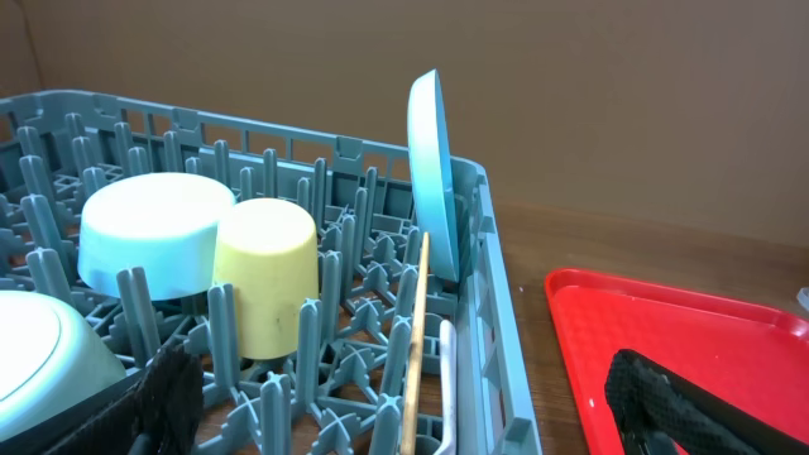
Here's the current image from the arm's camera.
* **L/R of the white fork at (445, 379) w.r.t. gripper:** right
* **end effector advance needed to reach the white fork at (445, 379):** 137 mm
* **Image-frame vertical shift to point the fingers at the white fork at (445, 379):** down
